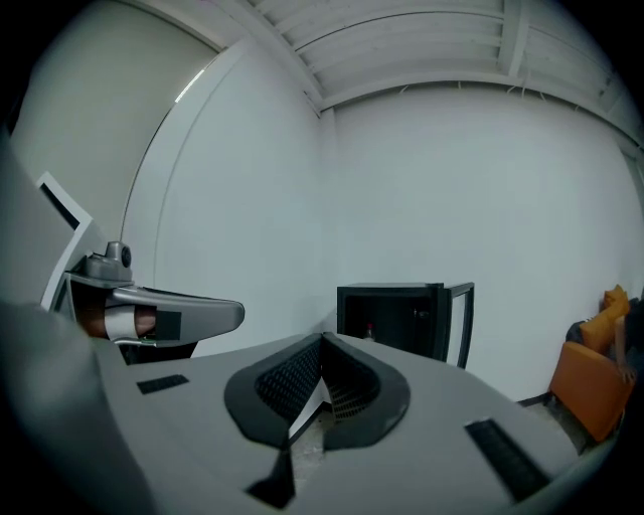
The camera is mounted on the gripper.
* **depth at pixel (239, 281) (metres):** 0.555
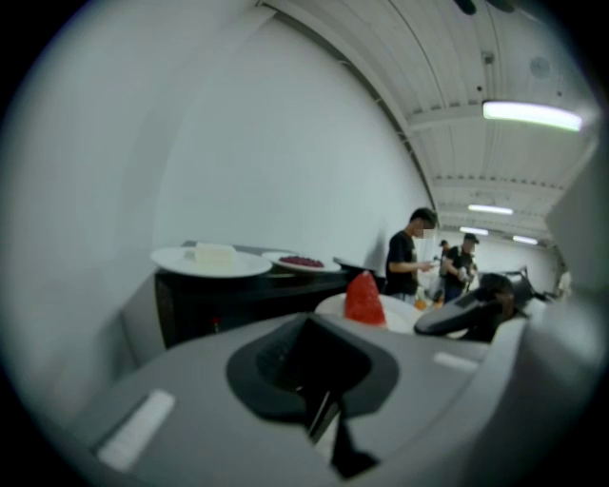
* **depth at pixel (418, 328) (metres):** 0.123
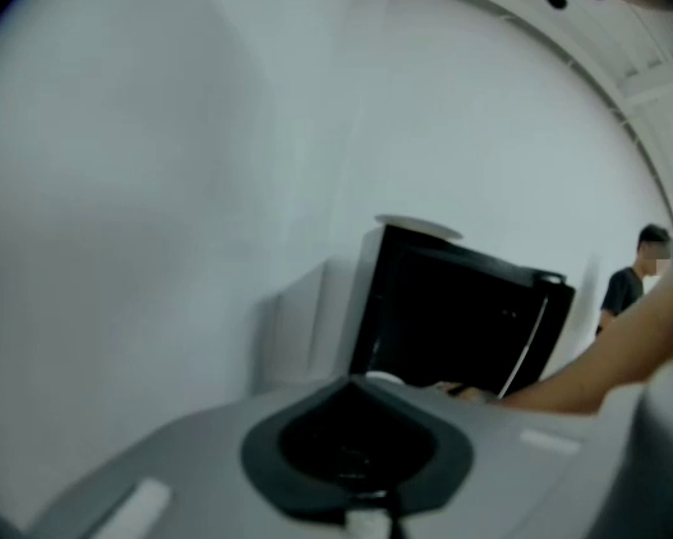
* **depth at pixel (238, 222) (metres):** 0.387
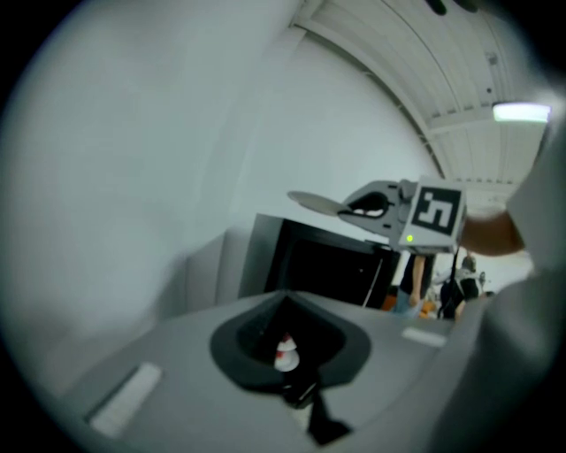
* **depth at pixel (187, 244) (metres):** 0.485
